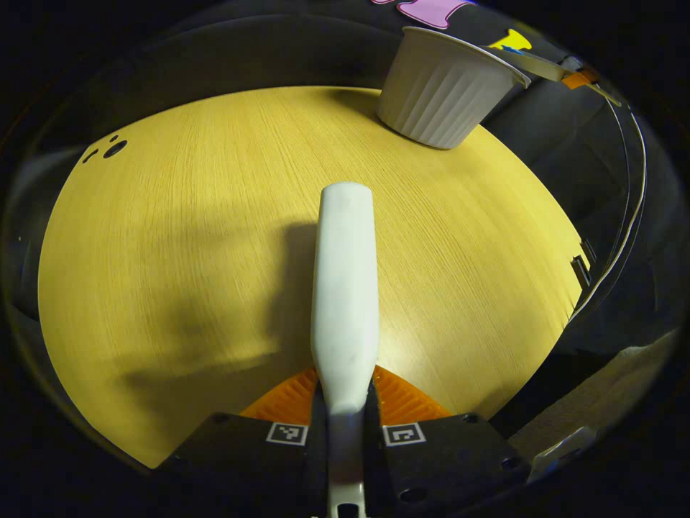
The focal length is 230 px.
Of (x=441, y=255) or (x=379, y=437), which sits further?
(x=441, y=255)

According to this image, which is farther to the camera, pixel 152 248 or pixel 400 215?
pixel 400 215

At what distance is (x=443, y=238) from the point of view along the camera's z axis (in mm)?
241

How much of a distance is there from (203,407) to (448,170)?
441mm

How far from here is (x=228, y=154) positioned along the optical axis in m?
0.22

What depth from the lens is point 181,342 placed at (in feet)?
0.45

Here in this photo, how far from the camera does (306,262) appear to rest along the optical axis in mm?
194

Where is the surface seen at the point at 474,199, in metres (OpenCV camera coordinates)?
(0.192, -0.101, 0.292)

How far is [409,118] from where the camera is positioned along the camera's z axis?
0.951 ft

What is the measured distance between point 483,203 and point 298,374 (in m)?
0.34

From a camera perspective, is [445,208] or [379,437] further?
[445,208]

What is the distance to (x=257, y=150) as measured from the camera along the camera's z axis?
23.6 centimetres

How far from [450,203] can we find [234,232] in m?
0.26

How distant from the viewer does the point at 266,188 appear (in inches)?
8.43

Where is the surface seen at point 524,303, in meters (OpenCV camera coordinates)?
(0.242, 0.067, 0.236)

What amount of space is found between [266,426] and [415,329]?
0.516ft

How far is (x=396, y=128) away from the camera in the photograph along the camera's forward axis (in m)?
0.32

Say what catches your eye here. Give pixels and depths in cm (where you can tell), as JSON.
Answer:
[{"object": "ribbed white garbage bin", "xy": [442, 97]}, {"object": "wooden desktop", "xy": [184, 238], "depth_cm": 17.1}, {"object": "small broom", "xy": [343, 287], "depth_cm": 11.5}]
